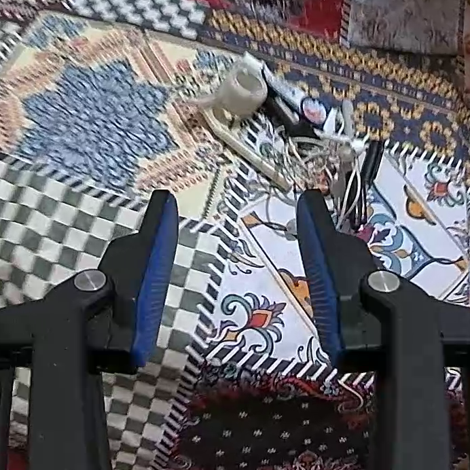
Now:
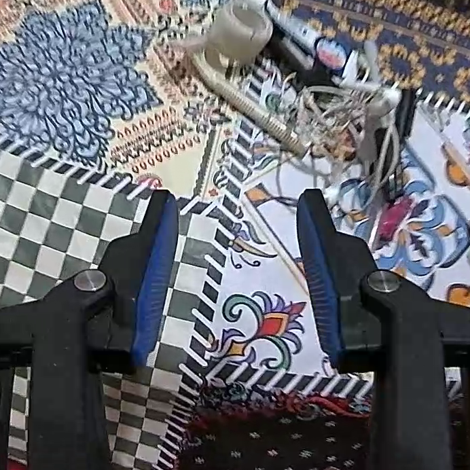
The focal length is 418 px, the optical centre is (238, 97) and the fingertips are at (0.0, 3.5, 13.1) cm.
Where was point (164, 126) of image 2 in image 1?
[179, 165]
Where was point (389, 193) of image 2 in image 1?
[354, 222]
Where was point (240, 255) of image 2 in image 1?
[235, 264]
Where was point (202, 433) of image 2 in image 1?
[200, 412]
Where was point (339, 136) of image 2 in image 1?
[316, 177]
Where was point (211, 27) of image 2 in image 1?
[218, 88]
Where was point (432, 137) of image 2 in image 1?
[396, 179]
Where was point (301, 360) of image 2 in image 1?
[281, 347]
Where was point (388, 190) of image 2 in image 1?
[354, 219]
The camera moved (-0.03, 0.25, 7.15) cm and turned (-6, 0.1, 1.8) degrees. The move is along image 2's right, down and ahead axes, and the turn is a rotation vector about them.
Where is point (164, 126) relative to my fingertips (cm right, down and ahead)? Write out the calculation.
In image 1: (179, 165)
Lens distortion: small
With the camera's turn undone = (179, 165) rotated by (6, -0.1, -1.8) degrees = (180, 122)
Parallax in x = 180 - 164 = 16 px
Pixels from centre = 180 - 238 = -58 px
Depth = (focal length · move right - pixels from centre · move ahead) / parallax = (418 · (-0.03) - (-58) · 7.15) / 16 = (-12.54 - (-414.7)) / 16 = 402.16 / 16 = 25.1 cm
Right of the camera = (x - centre x) · depth / focal length = (164 - 238) · 25.1 / 418 = -4.4 cm
Down from the camera = (y - centre y) · depth / focal length = (126 - 97) · 25.1 / 418 = 1.7 cm
From the fingertips = (right, down, depth) - fingertips = (-4.4, 1.7, 25.1) - (0.0, 3.5, 13.1) = (-4.4, -1.8, 12.0) cm
Between the fingers? no
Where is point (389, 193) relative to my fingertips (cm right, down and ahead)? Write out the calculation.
In image 1: (354, 222)
Lens distortion: significant, but it mostly cancels in the depth
With the camera's turn undone = (354, 222) rotated by (6, -0.1, -1.8) degrees = (353, 172)
Parallax in x = 353 - 389 = -36 px
Pixels from centre = 353 - 238 = 115 px
Depth = (focal length · move right - pixels from centre · move ahead) / parallax = (418 · (-0.03) - 115 · 7.15) / (-36) = (-12.54 - 822.25) / (-36) = -834.79 / (-36) = 23.2 cm
Right of the camera ≈ 8.9 cm
Down from the camera ≈ 5.7 cm
From the fingertips = (right, down, depth) - fingertips = (8.9, 5.7, 23.2) - (0.0, 3.5, 13.1) = (8.9, 2.2, 10.1) cm
Between the fingers? no
